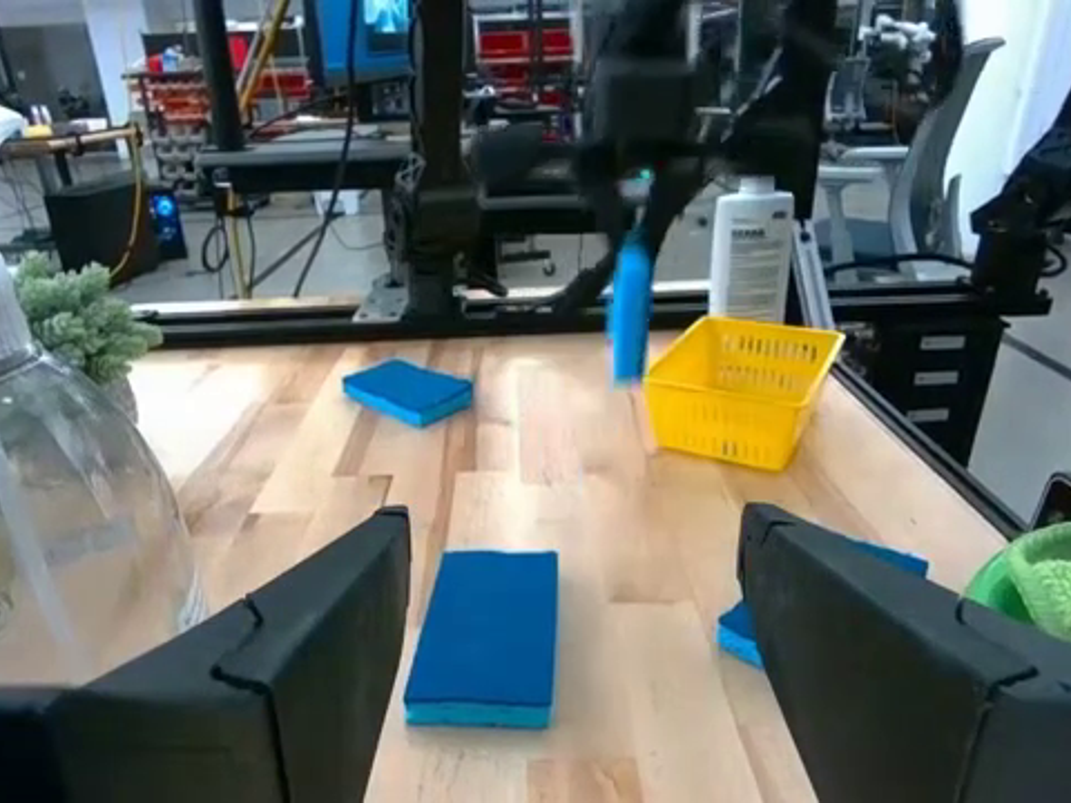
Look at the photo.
To put the sponge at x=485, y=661 on the opposite side of the bottle at x=753, y=246 in the camera's view, should it be moved left or right? Right.
If a robot cleared objects in order of distance from the camera, farthest first, would the bottle at x=753, y=246 be cleared before the sponge? Yes.
If the bottle at x=753, y=246's image x-coordinate (increasing rightward) were mistakenly reported using the sponge's, would the value be too large or too small? Too small.
In a nearest-first ordering of the sponge and the bottle at x=753, y=246 by distance from the camera, would placing the bottle at x=753, y=246 second be wrong or correct? Correct.
If the photo is revealed on screen with a downward wipe, which of the bottle at x=753, y=246 or the sponge shows up first? The bottle.
With image rows numbered from the top starting at zero, is the row number of the bottle at x=753, y=246 larger than that of the sponge? No.
